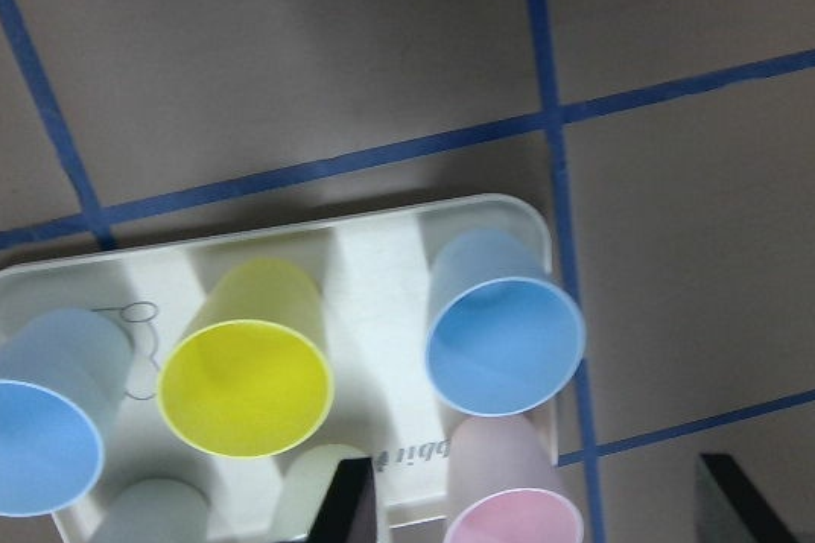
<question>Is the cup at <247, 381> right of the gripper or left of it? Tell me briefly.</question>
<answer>Left, as far as I can tell.</answer>
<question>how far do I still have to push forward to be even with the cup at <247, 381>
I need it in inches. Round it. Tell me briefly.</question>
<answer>7 inches ahead.</answer>
